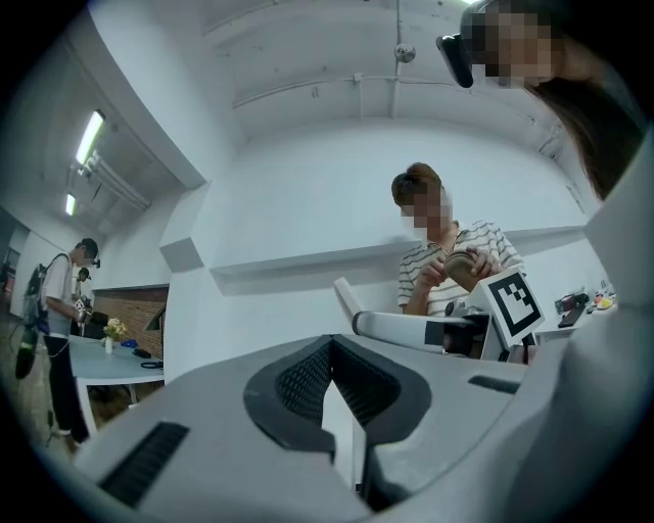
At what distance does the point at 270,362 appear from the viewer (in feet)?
0.220

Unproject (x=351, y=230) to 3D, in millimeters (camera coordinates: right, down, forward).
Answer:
(119, -155, 785)

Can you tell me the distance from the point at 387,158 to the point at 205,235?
4.530ft

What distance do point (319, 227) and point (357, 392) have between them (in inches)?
31.16

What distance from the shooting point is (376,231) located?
0.762 m

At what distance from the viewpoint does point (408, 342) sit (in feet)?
0.348

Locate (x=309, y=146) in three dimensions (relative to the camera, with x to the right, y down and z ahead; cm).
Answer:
(-16.7, -101.2, 118.4)

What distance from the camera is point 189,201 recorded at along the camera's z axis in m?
0.884

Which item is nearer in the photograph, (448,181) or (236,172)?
(448,181)

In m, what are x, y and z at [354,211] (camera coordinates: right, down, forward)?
(0.145, -0.269, 0.827)

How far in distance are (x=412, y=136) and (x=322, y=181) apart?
1.052 metres

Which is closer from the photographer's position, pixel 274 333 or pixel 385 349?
pixel 385 349

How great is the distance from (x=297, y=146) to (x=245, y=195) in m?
0.677

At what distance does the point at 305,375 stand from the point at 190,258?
1.124 meters

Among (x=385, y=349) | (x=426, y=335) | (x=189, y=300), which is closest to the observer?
(x=385, y=349)

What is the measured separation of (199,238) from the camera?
2.601 feet

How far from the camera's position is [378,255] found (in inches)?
33.47

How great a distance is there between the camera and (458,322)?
9.9 centimetres

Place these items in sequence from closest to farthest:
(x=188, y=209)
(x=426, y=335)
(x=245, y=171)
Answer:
(x=426, y=335), (x=188, y=209), (x=245, y=171)

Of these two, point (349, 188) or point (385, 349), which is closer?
point (385, 349)

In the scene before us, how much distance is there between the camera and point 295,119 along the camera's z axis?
1364mm

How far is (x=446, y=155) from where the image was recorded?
96.7cm

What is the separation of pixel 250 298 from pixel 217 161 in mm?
1198
